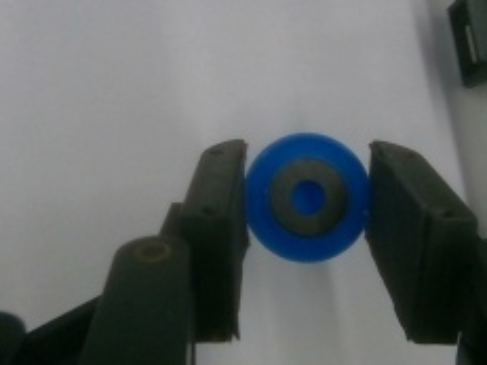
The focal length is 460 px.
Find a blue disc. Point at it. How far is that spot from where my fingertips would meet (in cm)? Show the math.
Where the fingertips would meet: at (300, 180), depth ≈ 11.2 cm
Blue disc: at (338, 197), depth ≈ 8.8 cm
Ahead = object depth - fingertip depth = 8.8 - 11.2 = -2.4 cm
Right of the fingertips ≈ 0.5 cm
Down from the fingertips ≈ 0.1 cm
Straight-line distance = sqrt(ahead^2 + right^2 + down^2) = sqrt((-2.4)^2 + 0.5^2 + 0.1^2) = 2.5 cm
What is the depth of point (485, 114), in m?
0.148
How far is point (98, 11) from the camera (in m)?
0.151
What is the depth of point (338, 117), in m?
0.148
